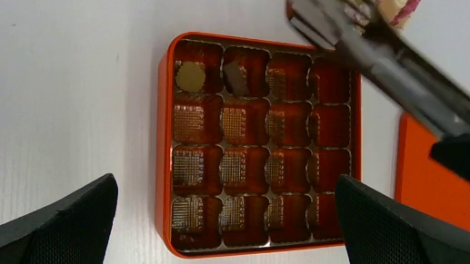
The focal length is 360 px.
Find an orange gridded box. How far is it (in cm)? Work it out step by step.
Position in the image: (249, 165)
Opposite edges: (256, 251), (261, 41)
Size in the image = sqrt((261 - 256)^2 + (251 - 41)^2) = 210 px
True size ≈ 17.8 cm
Depth = focal length * true size / size in the image = 360 * 17.8 / 210 = 30.5 cm
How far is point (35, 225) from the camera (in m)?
0.093
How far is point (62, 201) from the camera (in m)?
0.113
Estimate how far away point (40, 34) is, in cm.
29.5
